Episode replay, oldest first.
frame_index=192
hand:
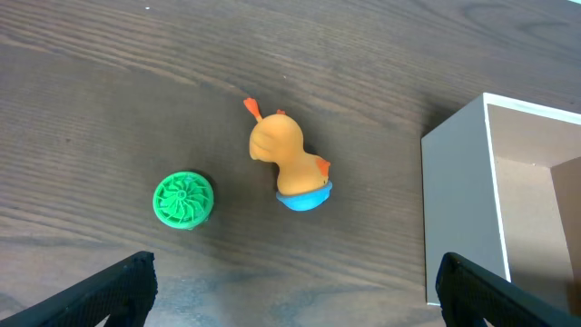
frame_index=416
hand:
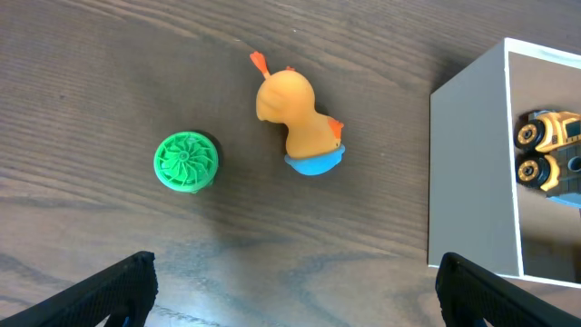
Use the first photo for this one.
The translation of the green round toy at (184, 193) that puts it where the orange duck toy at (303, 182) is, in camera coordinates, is 105 millimeters right, 9 millimeters up and 6 millimeters forward.
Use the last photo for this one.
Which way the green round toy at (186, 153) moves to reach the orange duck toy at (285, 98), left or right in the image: right.
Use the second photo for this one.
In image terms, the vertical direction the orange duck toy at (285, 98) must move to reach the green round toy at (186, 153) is down.
